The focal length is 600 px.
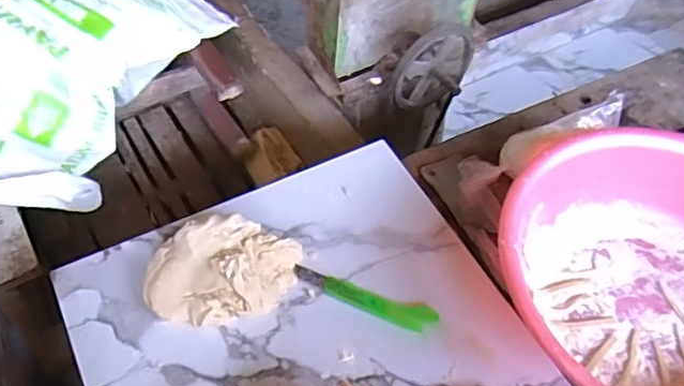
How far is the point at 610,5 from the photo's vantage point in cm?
239.2

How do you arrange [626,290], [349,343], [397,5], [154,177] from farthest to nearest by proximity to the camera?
1. [154,177]
2. [397,5]
3. [626,290]
4. [349,343]

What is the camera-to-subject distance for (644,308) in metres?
0.80

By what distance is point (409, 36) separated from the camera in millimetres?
1250

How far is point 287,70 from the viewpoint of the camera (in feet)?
4.39

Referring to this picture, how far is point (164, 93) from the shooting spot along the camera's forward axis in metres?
1.33

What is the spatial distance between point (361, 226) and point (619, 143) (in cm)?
36.8

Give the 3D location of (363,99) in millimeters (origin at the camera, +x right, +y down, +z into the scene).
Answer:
(44, -197, 1281)

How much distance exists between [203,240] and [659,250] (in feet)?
2.08

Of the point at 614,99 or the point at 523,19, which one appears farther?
the point at 523,19

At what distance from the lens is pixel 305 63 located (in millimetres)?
1298

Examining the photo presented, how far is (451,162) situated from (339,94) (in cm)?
41.7

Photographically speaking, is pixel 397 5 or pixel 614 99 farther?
pixel 397 5

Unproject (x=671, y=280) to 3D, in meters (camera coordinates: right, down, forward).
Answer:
(0.448, 0.119, 0.831)

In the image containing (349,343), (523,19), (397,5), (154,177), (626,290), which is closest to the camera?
(349,343)

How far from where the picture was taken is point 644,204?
87.5cm

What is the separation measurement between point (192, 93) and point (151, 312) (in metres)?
0.77

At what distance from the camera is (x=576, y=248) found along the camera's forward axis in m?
0.85

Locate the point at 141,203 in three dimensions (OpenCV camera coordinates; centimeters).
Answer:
(-43.1, 2.2, 129.0)

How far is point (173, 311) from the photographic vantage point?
71.7 cm

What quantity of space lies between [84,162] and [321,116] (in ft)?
1.53

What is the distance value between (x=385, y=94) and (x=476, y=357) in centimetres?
69.6
